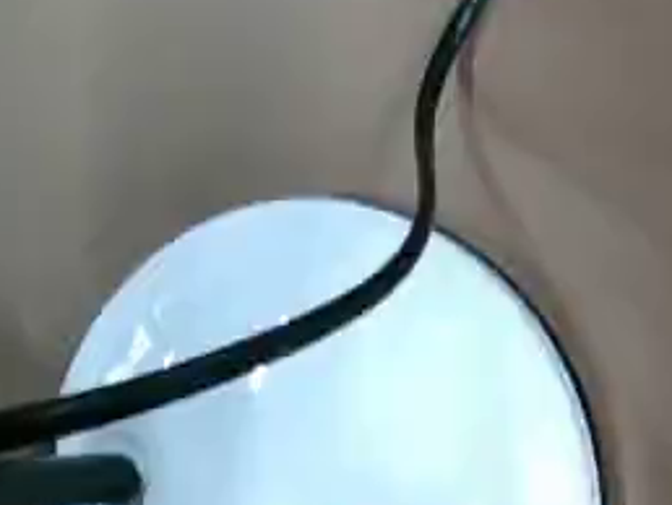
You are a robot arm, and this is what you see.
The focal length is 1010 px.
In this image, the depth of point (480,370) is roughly 20.7 cm.
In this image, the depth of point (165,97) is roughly 26.4 cm.
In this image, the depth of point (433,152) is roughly 22.7 cm.
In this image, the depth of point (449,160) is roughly 22.5 cm.
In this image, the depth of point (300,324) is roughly 21.8 cm.
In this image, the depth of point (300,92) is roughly 24.6 cm.
